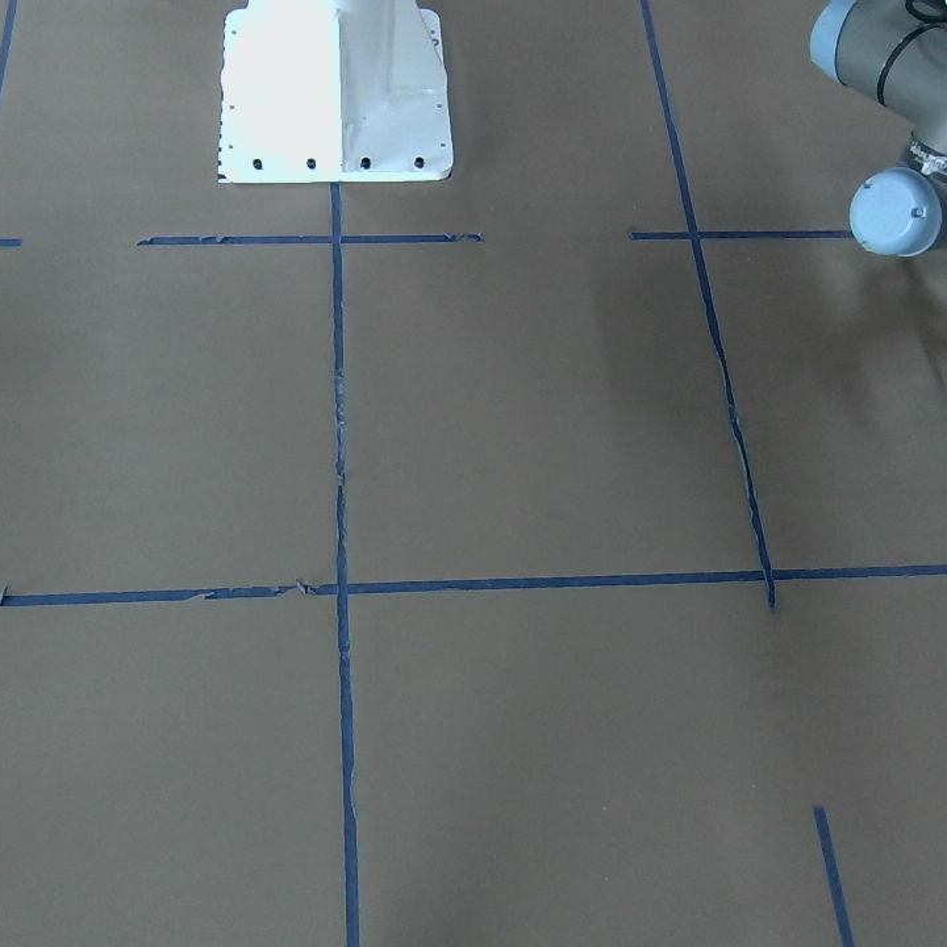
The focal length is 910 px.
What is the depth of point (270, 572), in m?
0.837
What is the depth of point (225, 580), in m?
0.834
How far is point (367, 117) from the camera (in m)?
1.043
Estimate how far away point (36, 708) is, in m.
0.781
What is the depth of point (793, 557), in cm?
86.6
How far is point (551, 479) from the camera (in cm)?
88.8
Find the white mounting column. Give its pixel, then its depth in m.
(313, 91), 1.004 m
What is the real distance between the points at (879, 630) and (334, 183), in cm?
72.7
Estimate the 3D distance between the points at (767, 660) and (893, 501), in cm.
22.1
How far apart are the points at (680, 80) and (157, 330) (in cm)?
70.8
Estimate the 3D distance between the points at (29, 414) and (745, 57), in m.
0.953
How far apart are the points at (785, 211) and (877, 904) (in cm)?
72.1
